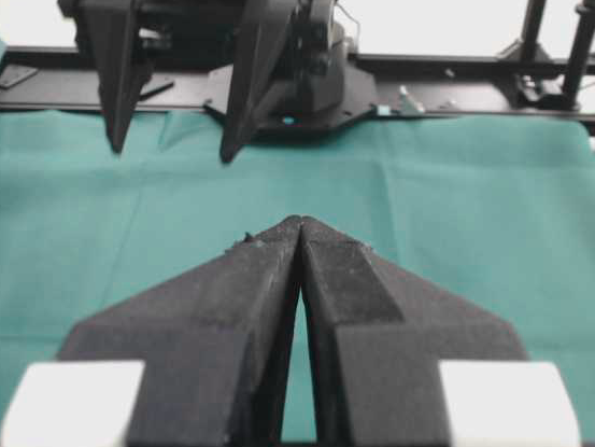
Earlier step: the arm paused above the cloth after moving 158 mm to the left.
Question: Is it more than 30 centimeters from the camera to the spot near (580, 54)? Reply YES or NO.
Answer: YES.

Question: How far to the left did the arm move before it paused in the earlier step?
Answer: It moved 158 mm to the left.

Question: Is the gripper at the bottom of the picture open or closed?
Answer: The gripper is closed, with its fingertips meeting.

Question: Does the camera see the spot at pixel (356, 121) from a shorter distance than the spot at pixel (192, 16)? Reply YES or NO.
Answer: NO.

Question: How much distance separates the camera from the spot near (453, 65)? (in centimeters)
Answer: 77.5 centimeters.

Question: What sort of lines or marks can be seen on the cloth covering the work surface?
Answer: Faint fold creases

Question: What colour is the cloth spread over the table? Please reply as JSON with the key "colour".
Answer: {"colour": "green"}

